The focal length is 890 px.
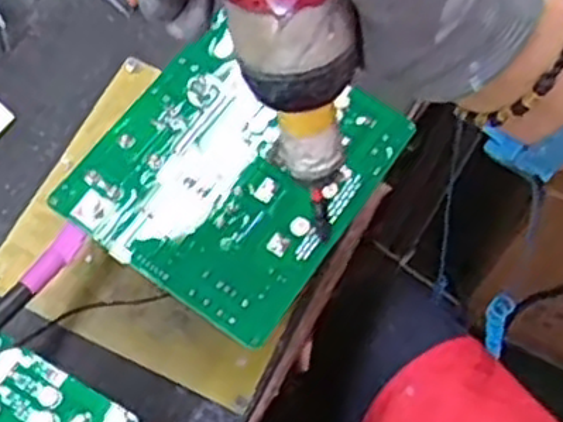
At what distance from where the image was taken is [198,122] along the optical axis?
0.445 meters

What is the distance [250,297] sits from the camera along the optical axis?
0.409 meters

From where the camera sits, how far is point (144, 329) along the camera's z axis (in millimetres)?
469

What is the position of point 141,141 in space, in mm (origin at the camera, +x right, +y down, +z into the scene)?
(-71, -34, 440)

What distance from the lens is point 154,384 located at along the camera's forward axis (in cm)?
45.5

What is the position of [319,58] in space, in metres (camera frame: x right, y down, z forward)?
(0.011, -0.048, 0.287)

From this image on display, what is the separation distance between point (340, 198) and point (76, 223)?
0.427ft

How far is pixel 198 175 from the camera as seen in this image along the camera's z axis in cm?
43.4

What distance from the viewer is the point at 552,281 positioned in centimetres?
111.5

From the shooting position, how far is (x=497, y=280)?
114.9cm

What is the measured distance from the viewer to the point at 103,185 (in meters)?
0.424

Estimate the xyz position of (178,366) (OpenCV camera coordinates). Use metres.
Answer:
(-0.055, 0.082, 0.461)

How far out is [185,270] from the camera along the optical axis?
1.351 ft
